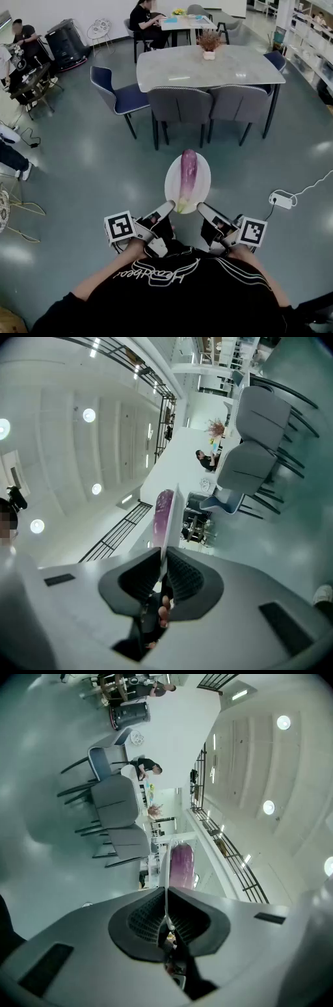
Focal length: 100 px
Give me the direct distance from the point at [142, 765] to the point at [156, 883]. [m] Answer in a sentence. Measured in 3D, the distance from the point at [142, 765] to the point at [156, 883] is 3.49 m.
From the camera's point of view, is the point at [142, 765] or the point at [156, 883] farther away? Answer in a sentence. Of the pair the point at [156, 883] and the point at [142, 765], the one farther out is the point at [156, 883].
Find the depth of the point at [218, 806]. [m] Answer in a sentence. The camera sees the point at [218, 806] at a depth of 7.14 m.
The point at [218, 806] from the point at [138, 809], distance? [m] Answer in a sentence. From the point at [218, 806] to the point at [138, 809] it is 8.13 m.
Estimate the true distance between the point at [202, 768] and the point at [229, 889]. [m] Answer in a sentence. A straight line from the point at [202, 768] to the point at [229, 889] would be 6.15 m long.
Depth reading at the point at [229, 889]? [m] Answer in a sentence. Looking through the camera, the point at [229, 889] is about 2.50 m away.
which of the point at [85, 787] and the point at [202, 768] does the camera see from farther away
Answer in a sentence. Between the point at [85, 787] and the point at [202, 768], the one lying at greater depth is the point at [202, 768].
